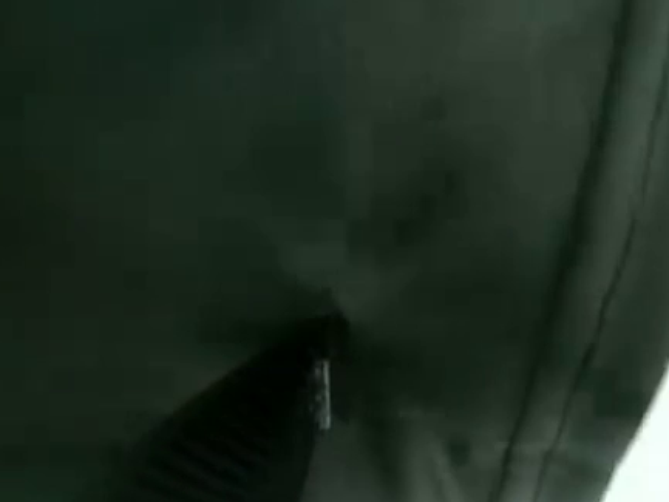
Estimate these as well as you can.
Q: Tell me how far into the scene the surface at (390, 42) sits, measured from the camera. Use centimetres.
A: about 10.7 cm
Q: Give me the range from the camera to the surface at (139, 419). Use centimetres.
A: about 14.3 cm
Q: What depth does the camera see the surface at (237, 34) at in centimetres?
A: about 10.8 cm
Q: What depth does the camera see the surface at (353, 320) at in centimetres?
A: about 13.3 cm
